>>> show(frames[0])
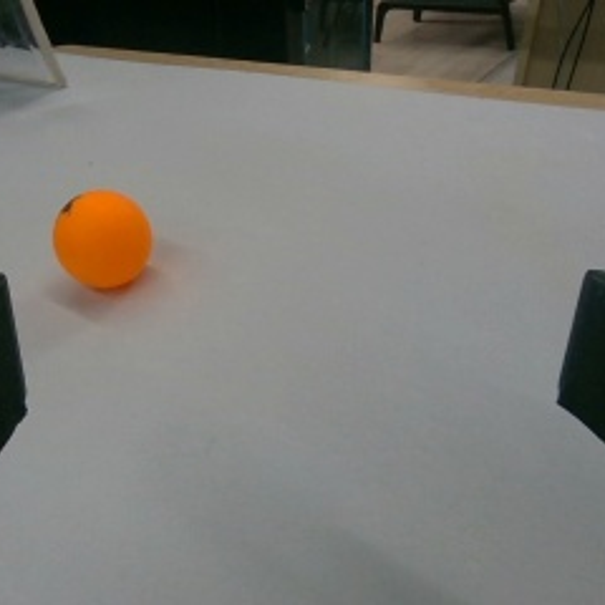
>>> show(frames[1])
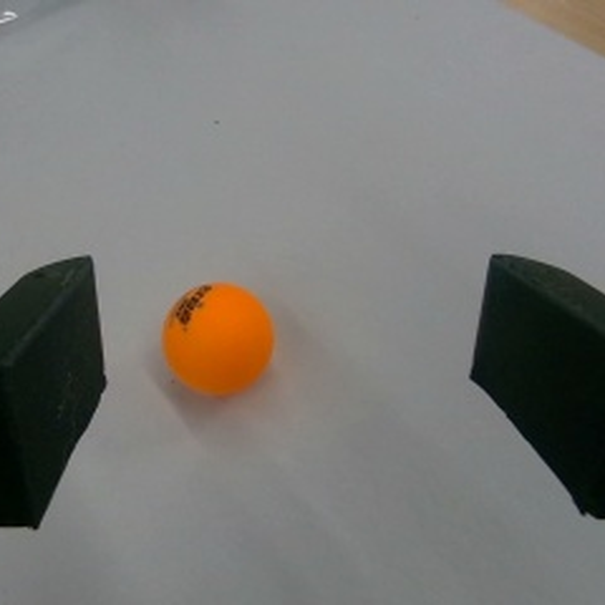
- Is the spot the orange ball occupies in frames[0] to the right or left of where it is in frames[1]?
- left
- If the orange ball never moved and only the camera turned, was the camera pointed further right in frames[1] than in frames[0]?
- no
